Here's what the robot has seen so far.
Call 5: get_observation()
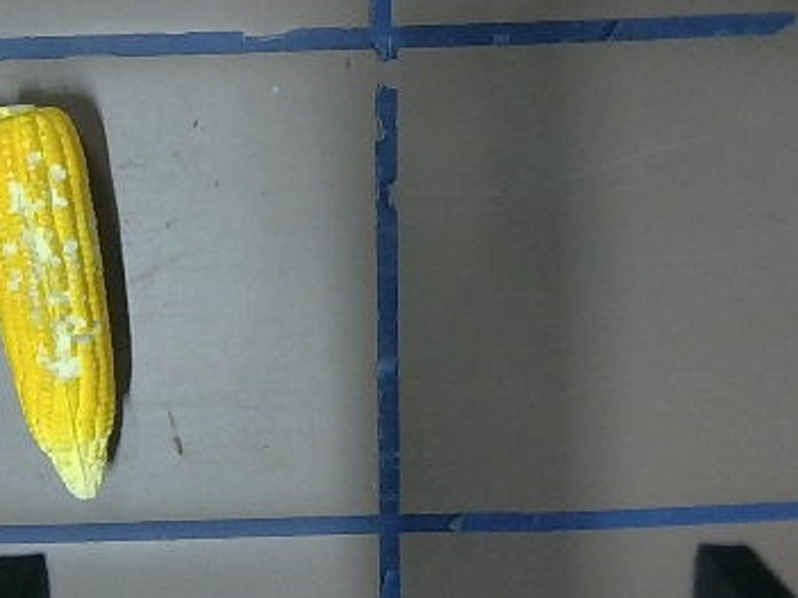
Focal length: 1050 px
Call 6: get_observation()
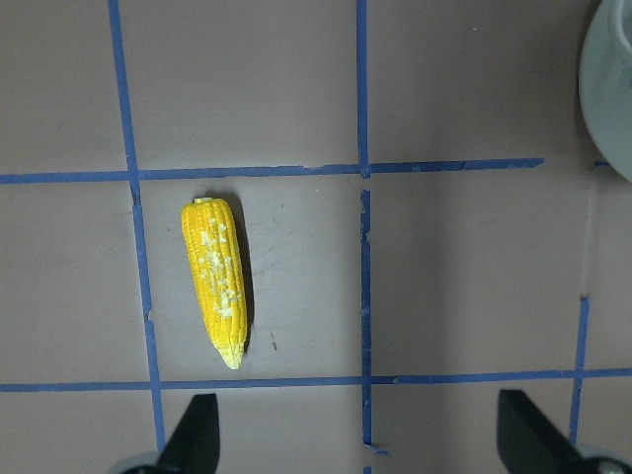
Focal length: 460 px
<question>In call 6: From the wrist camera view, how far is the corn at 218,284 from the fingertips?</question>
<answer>32.1 centimetres</answer>
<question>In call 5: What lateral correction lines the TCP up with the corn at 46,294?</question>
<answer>left by 11.5 centimetres</answer>
